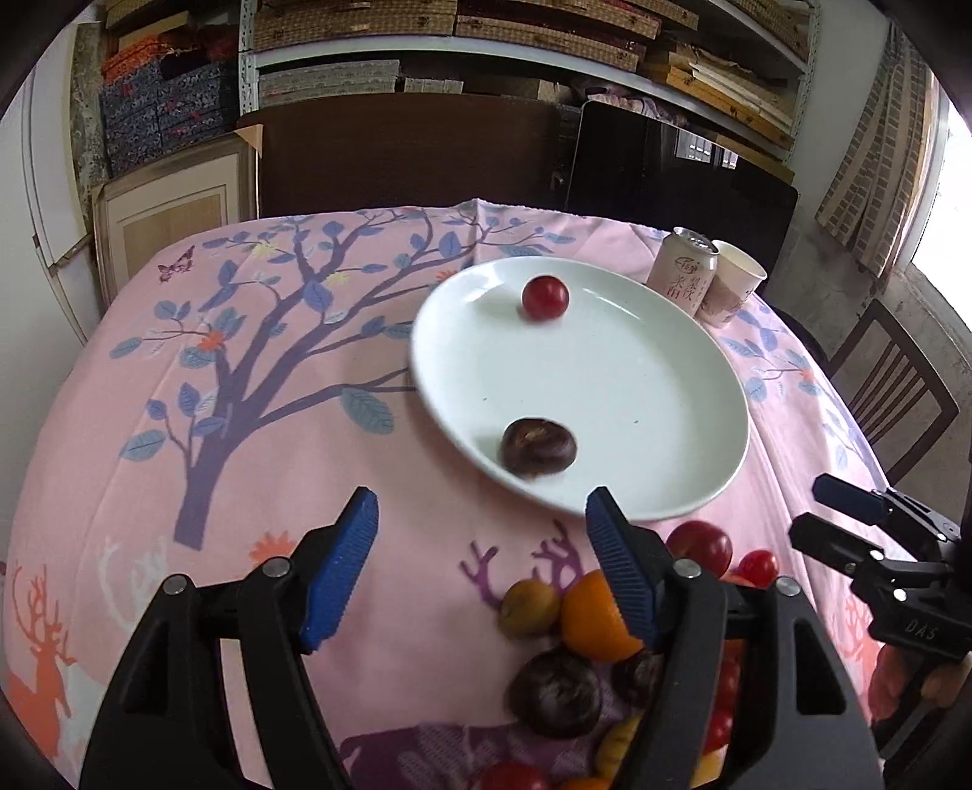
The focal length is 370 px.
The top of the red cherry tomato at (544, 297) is 3.6 cm above the table.
